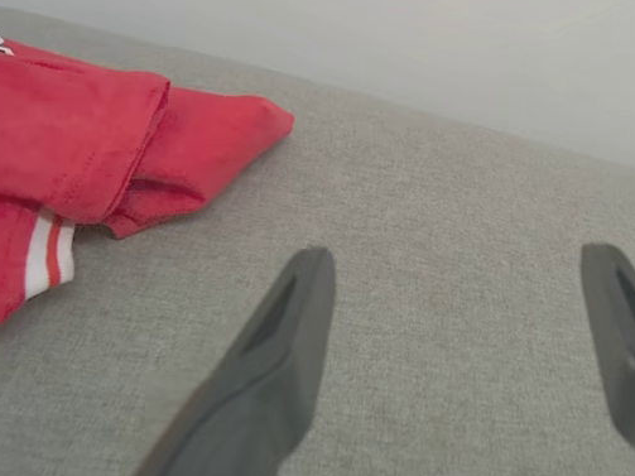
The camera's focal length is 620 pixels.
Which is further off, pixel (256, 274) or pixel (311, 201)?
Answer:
Pixel (311, 201)
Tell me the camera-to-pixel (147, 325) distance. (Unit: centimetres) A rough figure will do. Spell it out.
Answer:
Twenty-six centimetres
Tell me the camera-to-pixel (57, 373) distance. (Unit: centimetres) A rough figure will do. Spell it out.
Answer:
Twenty-four centimetres
